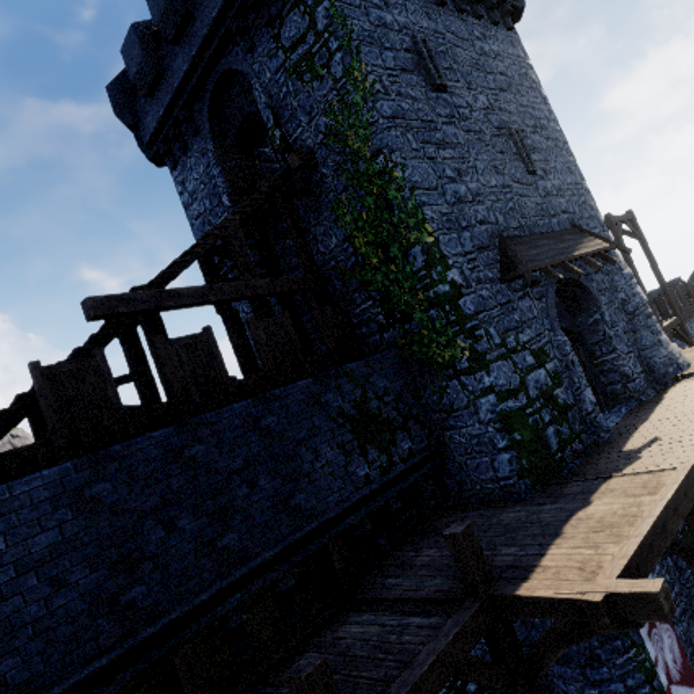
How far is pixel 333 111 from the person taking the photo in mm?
12306

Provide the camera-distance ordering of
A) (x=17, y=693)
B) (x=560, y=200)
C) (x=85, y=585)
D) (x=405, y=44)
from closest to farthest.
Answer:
(x=17, y=693) → (x=85, y=585) → (x=405, y=44) → (x=560, y=200)

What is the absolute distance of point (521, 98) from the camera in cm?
1647

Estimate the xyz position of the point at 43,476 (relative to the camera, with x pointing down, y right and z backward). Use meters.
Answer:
(1.67, -3.97, -7.27)

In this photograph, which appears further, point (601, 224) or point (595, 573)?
point (601, 224)

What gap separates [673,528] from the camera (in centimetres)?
773

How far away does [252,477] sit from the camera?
9188mm

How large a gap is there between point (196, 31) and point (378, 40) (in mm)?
6033

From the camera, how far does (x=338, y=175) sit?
12758 mm

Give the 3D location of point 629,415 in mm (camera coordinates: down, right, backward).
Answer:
(1879, 7870, -14126)

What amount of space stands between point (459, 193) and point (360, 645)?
9756mm

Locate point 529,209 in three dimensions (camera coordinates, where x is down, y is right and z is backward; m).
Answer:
(-3.95, 5.27, -14.47)

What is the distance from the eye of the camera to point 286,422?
999cm

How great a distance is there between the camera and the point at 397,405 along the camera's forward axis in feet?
39.7

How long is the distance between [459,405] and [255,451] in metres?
4.87

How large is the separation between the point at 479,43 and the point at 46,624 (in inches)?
696

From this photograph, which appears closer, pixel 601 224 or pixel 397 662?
pixel 397 662

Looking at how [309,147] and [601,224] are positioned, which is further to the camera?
[601,224]

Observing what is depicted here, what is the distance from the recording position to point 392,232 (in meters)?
12.1

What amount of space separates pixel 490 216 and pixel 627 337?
6.46 m

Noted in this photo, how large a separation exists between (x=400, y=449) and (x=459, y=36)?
12.4 m

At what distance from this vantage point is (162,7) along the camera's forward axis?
15222 mm

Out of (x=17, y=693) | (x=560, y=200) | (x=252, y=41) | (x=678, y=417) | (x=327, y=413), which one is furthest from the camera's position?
(x=560, y=200)
